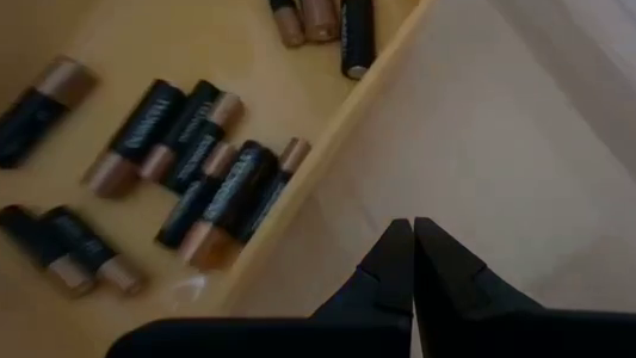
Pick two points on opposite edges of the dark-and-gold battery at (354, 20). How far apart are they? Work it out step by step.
True size: about 1.3 cm
Opposite edges: (341, 20), (374, 20)
Size in the image = 374 - 341 = 33 px
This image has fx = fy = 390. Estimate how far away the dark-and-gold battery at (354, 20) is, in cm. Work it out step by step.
Depth = focal length * true size / size in the image = 390 * 1.3 / 33 = 15.4 cm
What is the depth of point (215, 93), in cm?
15.3
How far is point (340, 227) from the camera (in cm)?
15.2
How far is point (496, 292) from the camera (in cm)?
6.4
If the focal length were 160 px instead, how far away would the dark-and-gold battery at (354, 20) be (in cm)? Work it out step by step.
Depth = focal length * true size / size in the image = 160 * 1.3 / 33 = 6.3 cm
